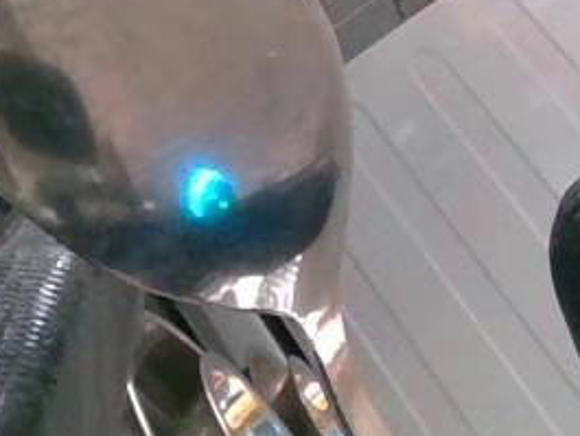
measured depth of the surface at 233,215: 7.1 centimeters
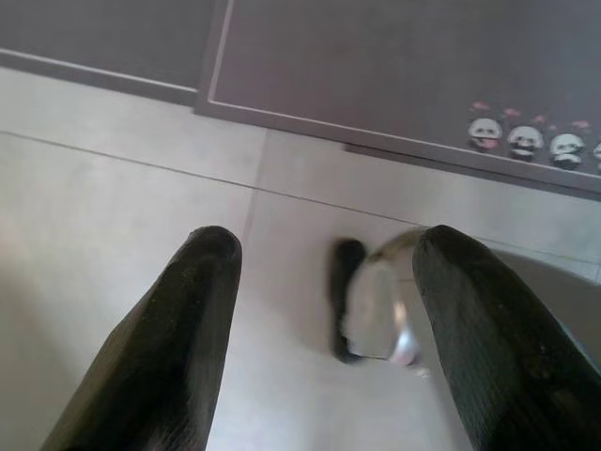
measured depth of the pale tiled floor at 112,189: 63.3 centimeters
